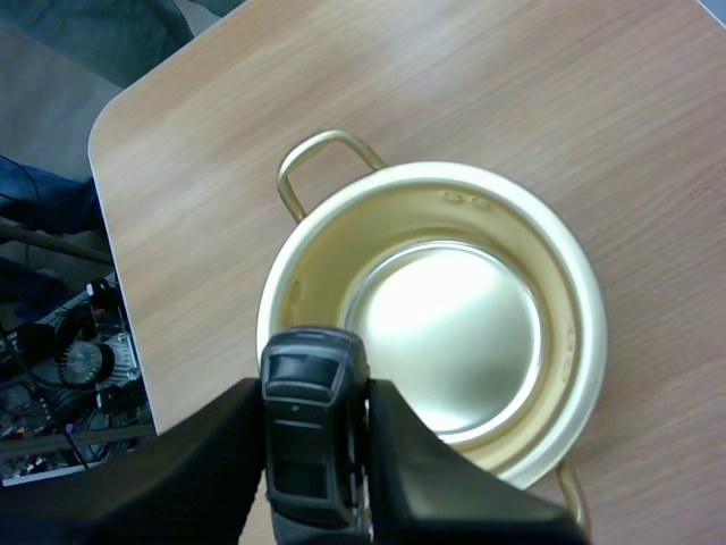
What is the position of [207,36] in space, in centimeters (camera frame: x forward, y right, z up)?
(39.0, -14.2, 21.5)

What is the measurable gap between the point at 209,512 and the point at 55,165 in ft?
5.437

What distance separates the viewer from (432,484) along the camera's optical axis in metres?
0.059

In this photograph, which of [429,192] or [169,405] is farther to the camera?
[169,405]

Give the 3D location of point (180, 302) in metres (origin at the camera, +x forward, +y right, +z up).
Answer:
(0.336, -0.142, -0.020)

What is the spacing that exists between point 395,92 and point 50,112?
1596 mm

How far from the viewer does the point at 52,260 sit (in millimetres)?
1248

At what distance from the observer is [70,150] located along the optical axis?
4.484 feet

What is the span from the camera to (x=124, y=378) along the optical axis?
0.886m

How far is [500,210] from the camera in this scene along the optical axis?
8.42 inches

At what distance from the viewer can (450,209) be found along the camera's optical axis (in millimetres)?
238

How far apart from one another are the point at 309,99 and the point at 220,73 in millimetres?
96

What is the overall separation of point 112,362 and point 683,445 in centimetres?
97.0

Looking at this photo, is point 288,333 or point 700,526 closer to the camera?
point 288,333

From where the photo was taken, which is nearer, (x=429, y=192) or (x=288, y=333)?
(x=288, y=333)

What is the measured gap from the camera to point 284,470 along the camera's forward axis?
10.5 centimetres

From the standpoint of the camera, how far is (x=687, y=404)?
22.1 cm
